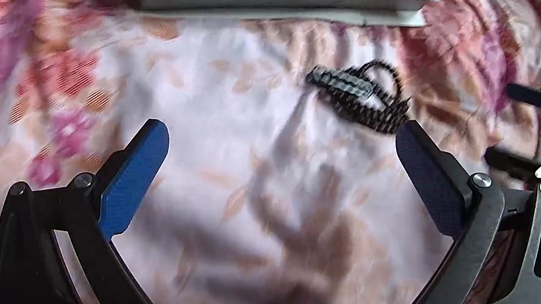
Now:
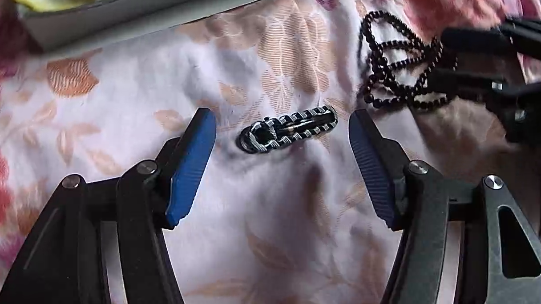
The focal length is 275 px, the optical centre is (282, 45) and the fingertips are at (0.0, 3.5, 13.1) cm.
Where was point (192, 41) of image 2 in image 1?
[245, 29]
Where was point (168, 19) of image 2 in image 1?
[232, 13]
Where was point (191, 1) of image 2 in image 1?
[249, 7]
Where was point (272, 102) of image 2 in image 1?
[289, 79]
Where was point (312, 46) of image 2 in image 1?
[322, 54]
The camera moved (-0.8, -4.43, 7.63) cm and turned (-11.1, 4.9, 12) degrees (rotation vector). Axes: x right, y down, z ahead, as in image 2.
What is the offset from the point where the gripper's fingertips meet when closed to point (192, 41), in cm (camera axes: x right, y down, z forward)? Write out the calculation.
In image 1: (245, 29)
Lens distortion: small
With the camera's turn undone = (245, 29) rotated by (11.1, -4.9, -12) degrees = (211, -15)
Disparity in y = -15 − 41 = -56 px
Pixels from centre = -15 − 45 = -60 px
Depth = (focal length × move down − pixels from centre × move ahead) ÷ disparity = (275 × (-4.43) − (-60) × 7.63) ÷ (-56) = (-1218.25 − (-457.8)) ÷ (-56) = -760.45 ÷ (-56) = 13.6 cm
Right of the camera = (x − centre x) × depth ÷ focal length = (192 − 282) × 13.6 ÷ 275 = -4.5 cm
Down from the camera = (y − centre y) × depth ÷ focal length = (41 − 45) × 13.6 ÷ 275 = -0.2 cm
Offset = (right, down, depth) − fingertips = (-4.5, -0.2, 13.6) − (0.0, 3.5, 13.1) = (-4.5, -3.7, 0.5) cm
Is that point where the fingertips would close? no
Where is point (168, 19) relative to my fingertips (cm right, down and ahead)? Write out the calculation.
In image 1: (232, 13)
Lens distortion: small
With the camera's turn undone = (232, 13) rotated by (11.1, -4.9, -12) degrees = (193, -29)
Disparity in y = -29 − 19 = -48 px
Pixels from centre = -29 − 45 = -74 px
Depth = (focal length × move down − pixels from centre × move ahead) ÷ disparity = (275 × (-4.43) − (-74) × 7.63) ÷ (-48) = (-1218.25 − (-564.62)) ÷ (-48) = -653.63 ÷ (-48) = 13.6 cm
Right of the camera ≈ -6.0 cm
Down from the camera ≈ -1.4 cm
Offset = (right, down, depth) − fingertips = (-6.0, -1.4, 13.6) − (0.0, 3.5, 13.1) = (-6.0, -4.9, 0.5) cm
Is that point where the fingertips would close? no
